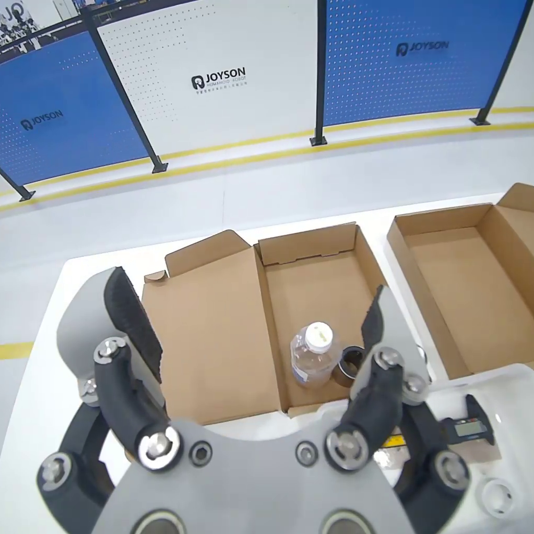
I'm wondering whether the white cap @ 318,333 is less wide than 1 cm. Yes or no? no
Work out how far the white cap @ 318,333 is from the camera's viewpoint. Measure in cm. 28.2
